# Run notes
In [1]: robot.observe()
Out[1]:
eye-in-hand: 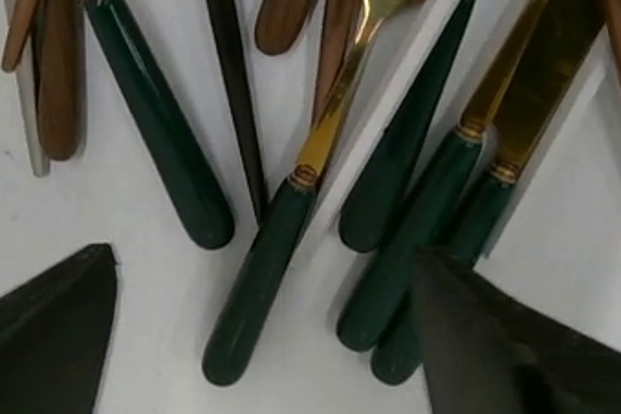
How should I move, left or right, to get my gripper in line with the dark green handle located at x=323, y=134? right
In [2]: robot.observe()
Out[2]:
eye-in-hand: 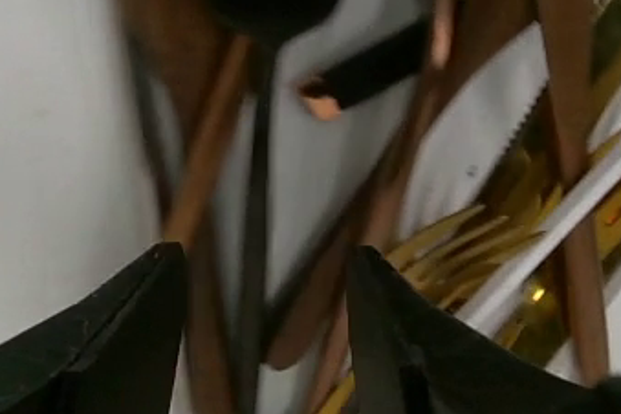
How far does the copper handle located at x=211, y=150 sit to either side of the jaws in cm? 1.2 left
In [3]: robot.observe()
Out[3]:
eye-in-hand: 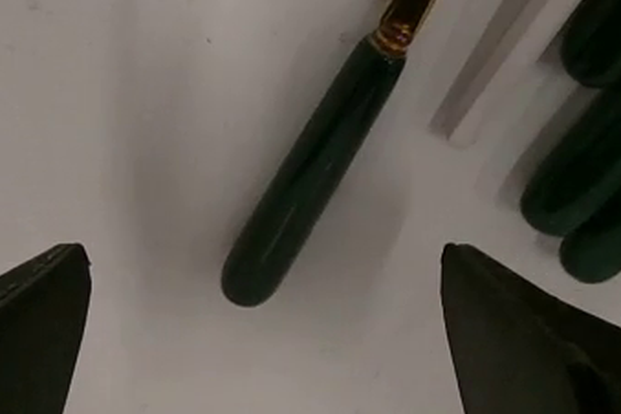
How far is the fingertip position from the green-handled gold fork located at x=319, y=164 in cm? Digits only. 2.6
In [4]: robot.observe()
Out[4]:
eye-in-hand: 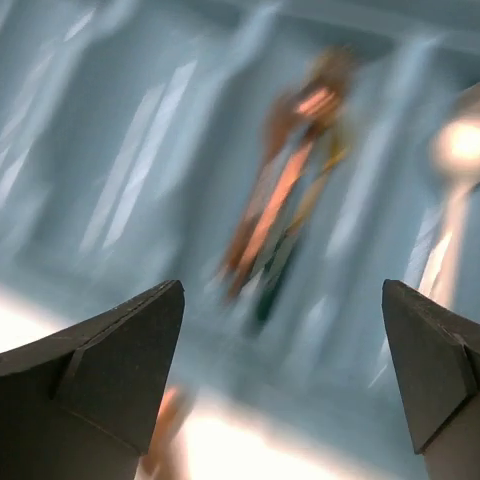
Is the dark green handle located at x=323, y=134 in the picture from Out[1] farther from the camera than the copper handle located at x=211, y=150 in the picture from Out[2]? Yes.
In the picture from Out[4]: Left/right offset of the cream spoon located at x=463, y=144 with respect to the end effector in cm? 12.5 right
